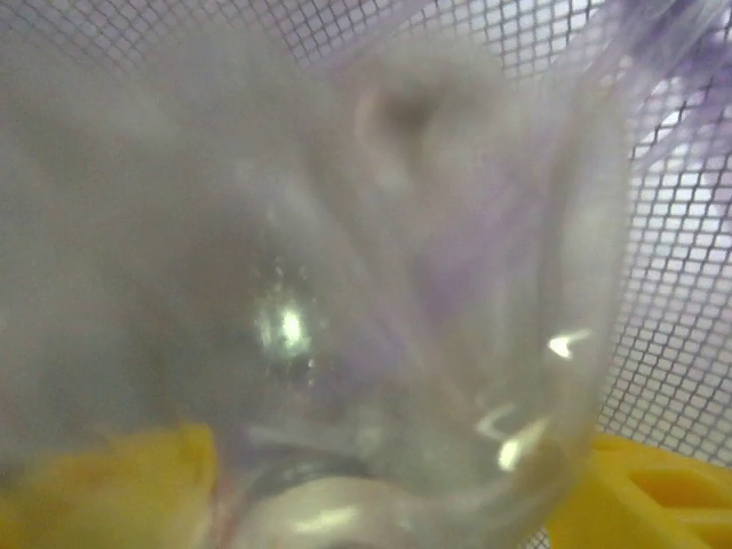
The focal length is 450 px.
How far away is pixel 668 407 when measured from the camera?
0.400 m

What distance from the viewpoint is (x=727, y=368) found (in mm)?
382

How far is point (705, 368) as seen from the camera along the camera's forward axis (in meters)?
0.390

